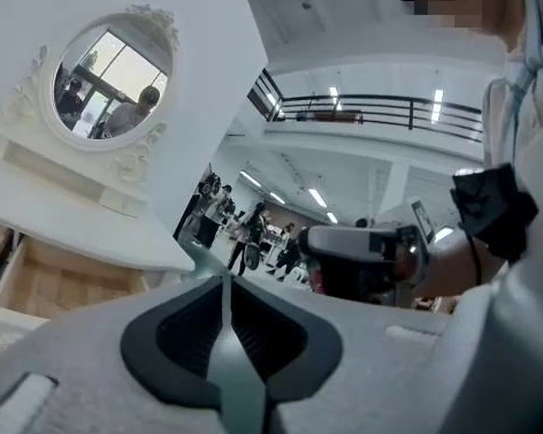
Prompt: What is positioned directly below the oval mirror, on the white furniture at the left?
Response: An open drawer.

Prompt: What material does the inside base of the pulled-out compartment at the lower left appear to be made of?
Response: Wood.

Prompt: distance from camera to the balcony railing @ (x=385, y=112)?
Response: About 7.9 feet

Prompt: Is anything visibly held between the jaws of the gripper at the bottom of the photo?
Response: No, nothing is visibly held.

